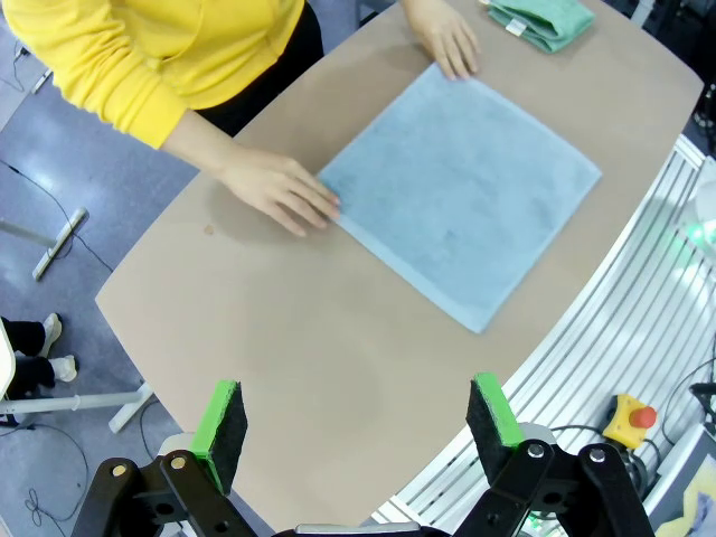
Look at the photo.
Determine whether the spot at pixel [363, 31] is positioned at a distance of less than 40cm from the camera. No.
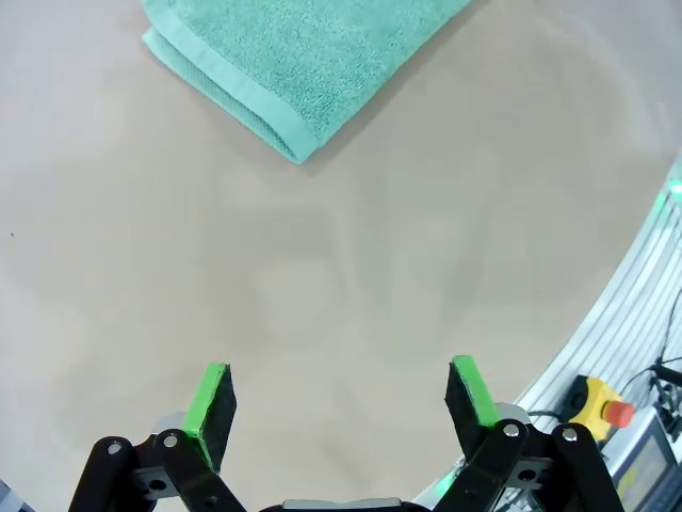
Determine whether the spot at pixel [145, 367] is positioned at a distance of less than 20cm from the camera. No.
